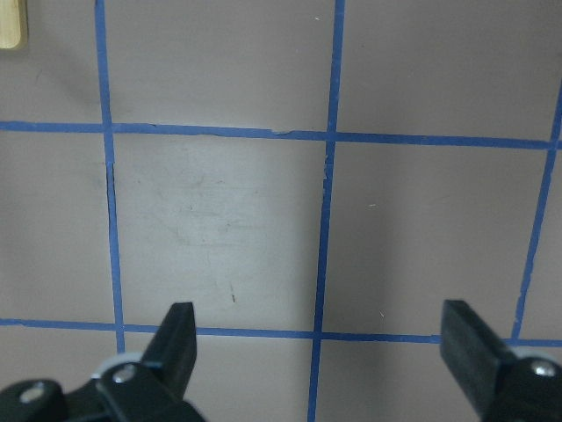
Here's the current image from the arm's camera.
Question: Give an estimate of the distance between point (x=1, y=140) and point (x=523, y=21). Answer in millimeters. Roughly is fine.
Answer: The distance separating point (x=1, y=140) and point (x=523, y=21) is roughly 559 millimeters.

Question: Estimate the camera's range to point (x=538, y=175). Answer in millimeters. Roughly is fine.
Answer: Point (x=538, y=175) sits 448 millimeters from the camera.

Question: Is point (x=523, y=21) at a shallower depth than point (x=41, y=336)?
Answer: Yes

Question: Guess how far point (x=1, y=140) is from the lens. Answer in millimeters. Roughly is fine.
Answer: Point (x=1, y=140) is at a depth of 441 millimeters.

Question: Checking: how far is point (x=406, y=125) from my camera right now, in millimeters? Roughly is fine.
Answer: Along the camera's viewing axis, point (x=406, y=125) is 436 millimeters out.

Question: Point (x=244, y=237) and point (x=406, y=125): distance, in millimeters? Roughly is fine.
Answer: The distance separating point (x=244, y=237) and point (x=406, y=125) is roughly 215 millimeters.

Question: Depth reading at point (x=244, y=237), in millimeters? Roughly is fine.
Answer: The camera is separated from point (x=244, y=237) by 466 millimeters.

